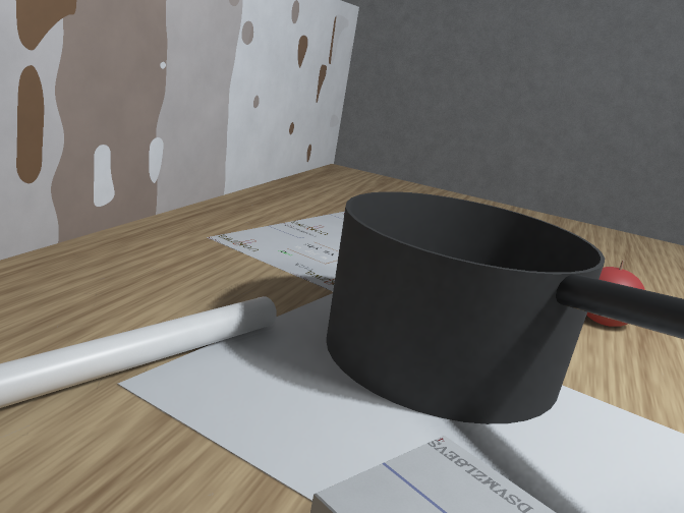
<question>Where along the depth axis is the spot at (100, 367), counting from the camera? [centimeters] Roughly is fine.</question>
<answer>40cm</answer>
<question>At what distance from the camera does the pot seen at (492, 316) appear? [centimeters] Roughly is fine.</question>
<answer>41cm</answer>
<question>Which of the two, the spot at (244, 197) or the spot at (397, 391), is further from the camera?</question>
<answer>the spot at (244, 197)</answer>
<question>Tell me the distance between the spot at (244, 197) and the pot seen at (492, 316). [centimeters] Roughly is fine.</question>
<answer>58cm</answer>
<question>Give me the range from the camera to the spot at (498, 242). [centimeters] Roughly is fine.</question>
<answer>58cm</answer>
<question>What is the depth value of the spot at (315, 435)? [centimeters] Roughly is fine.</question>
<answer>39cm</answer>
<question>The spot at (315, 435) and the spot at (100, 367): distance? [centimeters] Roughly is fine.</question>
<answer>14cm</answer>
